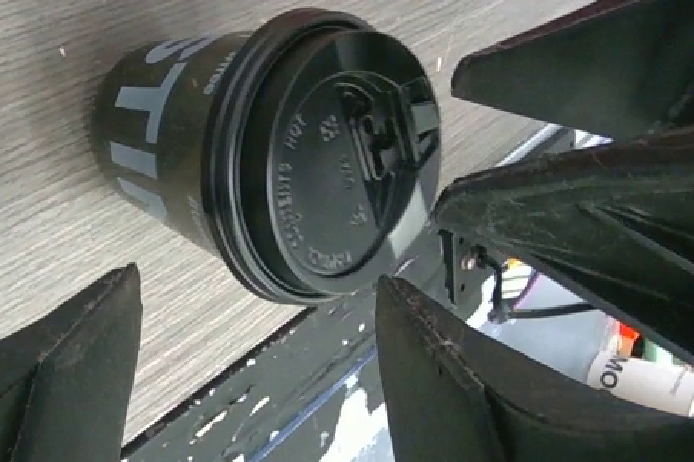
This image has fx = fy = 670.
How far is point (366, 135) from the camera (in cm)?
19.7
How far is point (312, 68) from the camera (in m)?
0.176
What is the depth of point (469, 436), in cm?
8.1
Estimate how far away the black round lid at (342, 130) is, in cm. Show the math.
Real size ≈ 7.6 cm
Edge pixels: (331, 294), (349, 30)
Apparent size = √((349 - 331)² + (294 - 30)²) = 265 px
Depth = focal length · real size / apparent size = 670 · 7.6 / 265 = 19.2 cm
